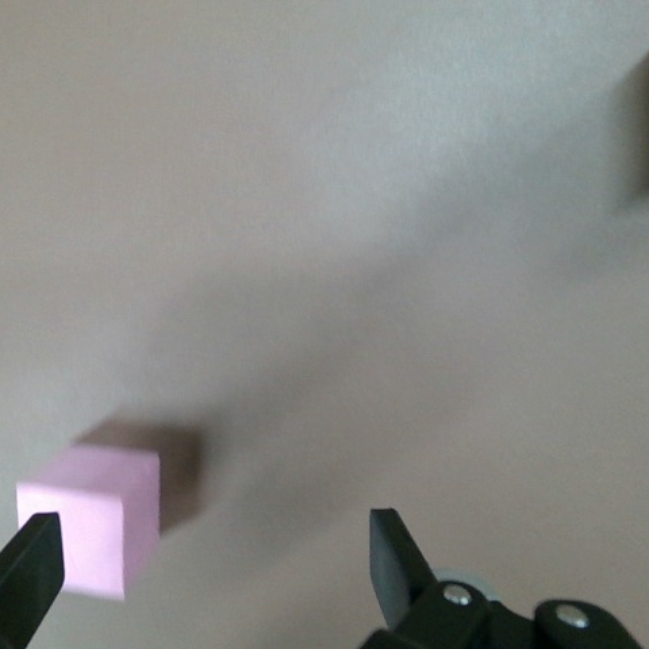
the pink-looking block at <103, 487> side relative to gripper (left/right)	left
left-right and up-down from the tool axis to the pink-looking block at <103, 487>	left: 7 centimeters, down: 4 centimeters
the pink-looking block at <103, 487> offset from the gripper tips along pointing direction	12 centimeters
